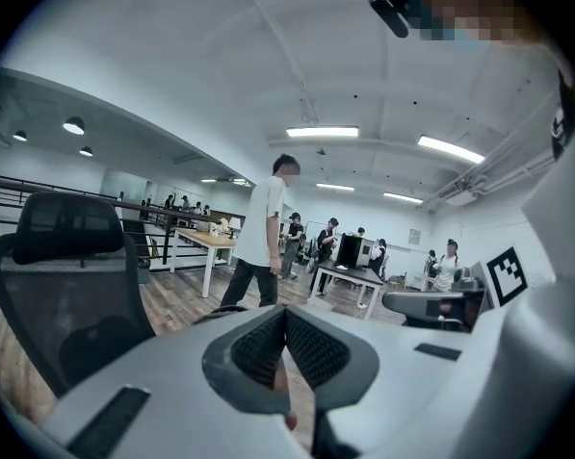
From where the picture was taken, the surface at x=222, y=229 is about 281.9 centimeters away.
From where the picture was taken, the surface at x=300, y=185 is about 582.6 centimeters away.
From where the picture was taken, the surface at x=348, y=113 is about 230.0 centimeters away.
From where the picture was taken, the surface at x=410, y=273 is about 427.2 centimeters away.
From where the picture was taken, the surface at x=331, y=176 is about 475.2 centimeters away.
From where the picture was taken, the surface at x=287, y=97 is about 224.9 centimeters away.
